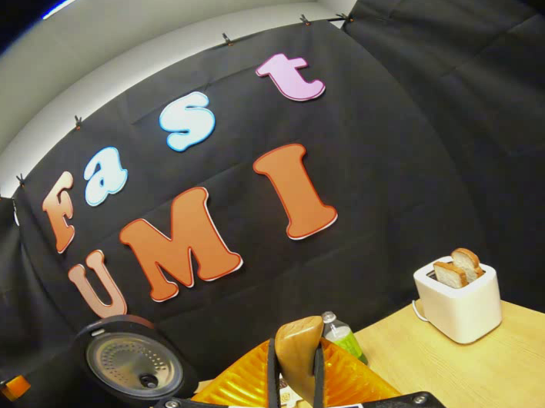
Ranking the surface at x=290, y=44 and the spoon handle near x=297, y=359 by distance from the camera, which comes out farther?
surface at x=290, y=44
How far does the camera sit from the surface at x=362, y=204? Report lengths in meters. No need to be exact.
0.72
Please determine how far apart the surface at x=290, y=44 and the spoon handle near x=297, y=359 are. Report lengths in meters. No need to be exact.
1.10
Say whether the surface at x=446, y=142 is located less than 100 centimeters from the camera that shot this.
yes
